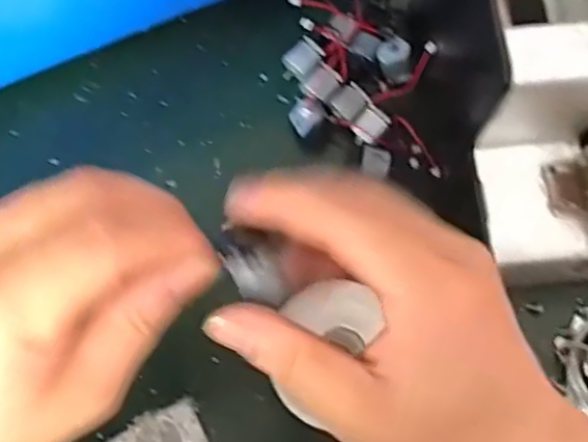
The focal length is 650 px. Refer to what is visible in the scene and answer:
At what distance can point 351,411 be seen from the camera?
0.624 feet

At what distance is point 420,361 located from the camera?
7.07 inches

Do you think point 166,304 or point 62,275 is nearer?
point 62,275

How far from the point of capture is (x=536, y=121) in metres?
0.29

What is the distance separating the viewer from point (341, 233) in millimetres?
183

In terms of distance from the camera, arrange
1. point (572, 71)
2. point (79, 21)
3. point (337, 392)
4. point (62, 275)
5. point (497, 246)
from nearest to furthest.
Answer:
point (62, 275), point (337, 392), point (572, 71), point (497, 246), point (79, 21)

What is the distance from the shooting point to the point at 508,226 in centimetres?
29.0

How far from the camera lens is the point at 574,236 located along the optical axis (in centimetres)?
28.7

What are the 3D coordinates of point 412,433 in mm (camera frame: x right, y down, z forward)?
(33, 59, 184)

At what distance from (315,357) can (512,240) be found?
136mm

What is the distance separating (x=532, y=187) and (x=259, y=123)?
167 mm

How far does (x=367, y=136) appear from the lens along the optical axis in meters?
0.37

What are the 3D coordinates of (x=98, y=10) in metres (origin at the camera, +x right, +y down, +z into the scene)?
(-0.104, -0.112, 0.340)

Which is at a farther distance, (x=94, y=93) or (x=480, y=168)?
(x=94, y=93)

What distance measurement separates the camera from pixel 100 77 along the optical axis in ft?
1.28

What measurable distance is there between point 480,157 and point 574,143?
0.04 m

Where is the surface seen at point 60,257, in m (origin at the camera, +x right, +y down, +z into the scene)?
(-0.060, 0.009, 0.167)

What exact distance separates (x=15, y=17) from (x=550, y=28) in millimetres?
246

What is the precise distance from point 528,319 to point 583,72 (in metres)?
0.16

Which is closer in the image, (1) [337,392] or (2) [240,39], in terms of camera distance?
(1) [337,392]

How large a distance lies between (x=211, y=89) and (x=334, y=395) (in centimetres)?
25.0

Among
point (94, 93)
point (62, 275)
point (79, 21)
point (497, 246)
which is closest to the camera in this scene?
point (62, 275)

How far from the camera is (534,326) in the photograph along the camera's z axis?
36.0 cm
